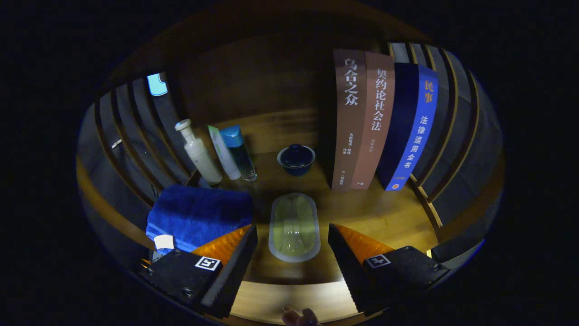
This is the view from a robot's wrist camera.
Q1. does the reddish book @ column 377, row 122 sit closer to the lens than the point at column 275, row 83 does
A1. Yes

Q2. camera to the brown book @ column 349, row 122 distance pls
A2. Around 16.8 centimetres

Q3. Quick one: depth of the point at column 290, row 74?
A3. Around 25.0 centimetres

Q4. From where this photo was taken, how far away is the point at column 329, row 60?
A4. Around 21.8 centimetres

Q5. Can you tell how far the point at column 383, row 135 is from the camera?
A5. Around 17.3 centimetres

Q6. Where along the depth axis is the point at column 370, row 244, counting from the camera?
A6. Around 8.8 centimetres

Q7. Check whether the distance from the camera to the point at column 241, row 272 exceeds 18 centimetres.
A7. No

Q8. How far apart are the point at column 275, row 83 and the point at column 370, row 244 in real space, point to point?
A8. Around 34.1 centimetres

